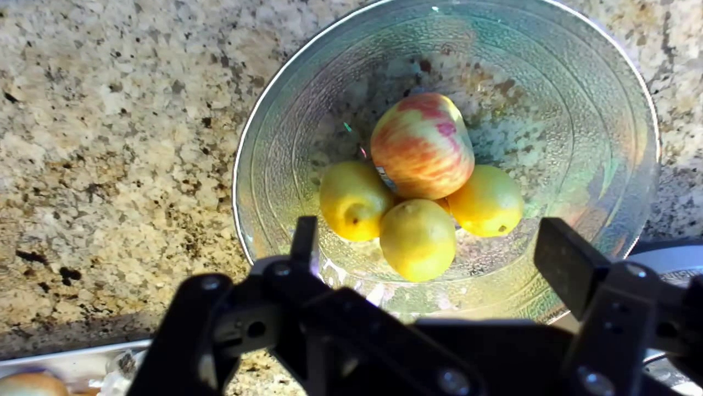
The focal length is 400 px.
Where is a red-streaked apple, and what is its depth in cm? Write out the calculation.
Pixel: (423, 146)
Opposite edges: (392, 106), (457, 189)
Size in pixels = √((457 − 392)² + (189 − 106)²) = 105 px
Physical size ≈ 7.8 cm
Depth = focal length × physical size ÷ size in pixels = 400 × 7.8 ÷ 105 = 29.7 cm
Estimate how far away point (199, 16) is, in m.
0.32
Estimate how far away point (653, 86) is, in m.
0.34
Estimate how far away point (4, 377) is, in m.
0.47
